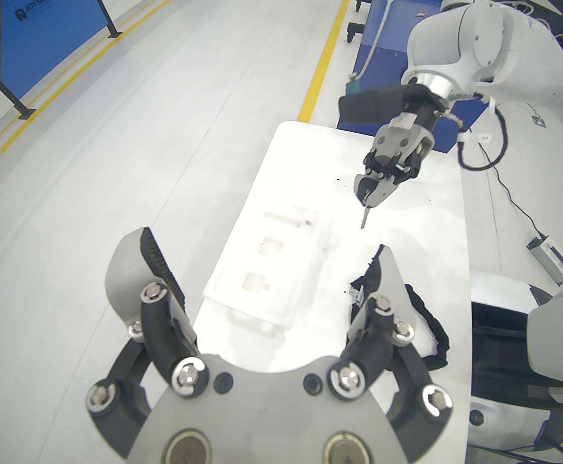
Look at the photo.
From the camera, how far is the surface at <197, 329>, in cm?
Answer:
44.7 centimeters
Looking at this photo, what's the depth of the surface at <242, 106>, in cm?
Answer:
166.5 centimeters
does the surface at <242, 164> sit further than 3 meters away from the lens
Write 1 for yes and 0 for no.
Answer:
0
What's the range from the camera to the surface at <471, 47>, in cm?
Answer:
21.6 centimeters
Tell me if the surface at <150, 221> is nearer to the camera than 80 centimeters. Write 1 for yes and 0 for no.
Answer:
0
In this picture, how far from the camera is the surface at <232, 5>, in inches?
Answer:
99.8 inches
